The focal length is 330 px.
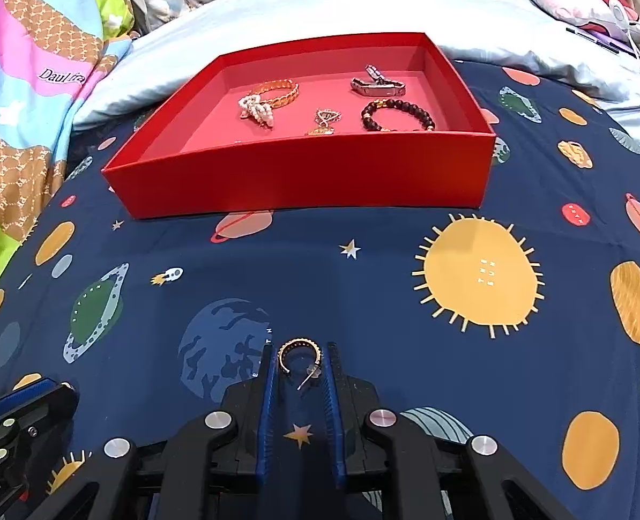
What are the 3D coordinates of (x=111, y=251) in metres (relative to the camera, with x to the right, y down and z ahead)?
(-0.152, -0.008, 0.208)

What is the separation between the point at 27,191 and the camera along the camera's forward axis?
0.319m

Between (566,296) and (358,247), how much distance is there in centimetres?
11.6

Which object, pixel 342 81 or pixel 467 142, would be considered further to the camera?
pixel 342 81

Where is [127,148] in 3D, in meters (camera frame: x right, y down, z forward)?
(-0.141, -0.085, 0.207)

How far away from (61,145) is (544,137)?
0.589 metres

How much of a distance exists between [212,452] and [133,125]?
1.464ft

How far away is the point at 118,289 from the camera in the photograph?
0.182 metres

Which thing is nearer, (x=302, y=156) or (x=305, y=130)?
(x=302, y=156)

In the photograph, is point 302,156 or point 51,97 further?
point 51,97

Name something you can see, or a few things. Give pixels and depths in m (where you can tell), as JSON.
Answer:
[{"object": "hoop earring", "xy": [299, 351]}, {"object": "navy planet-print bedspread", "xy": [406, 246], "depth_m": 0.169}]

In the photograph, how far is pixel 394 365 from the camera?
13.3cm

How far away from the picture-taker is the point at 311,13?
1.585 feet

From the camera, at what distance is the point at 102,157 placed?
333 mm

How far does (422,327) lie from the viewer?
14.1cm

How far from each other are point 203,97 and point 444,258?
0.953 ft

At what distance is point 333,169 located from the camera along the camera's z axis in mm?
171

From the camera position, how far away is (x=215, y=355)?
0.147 metres
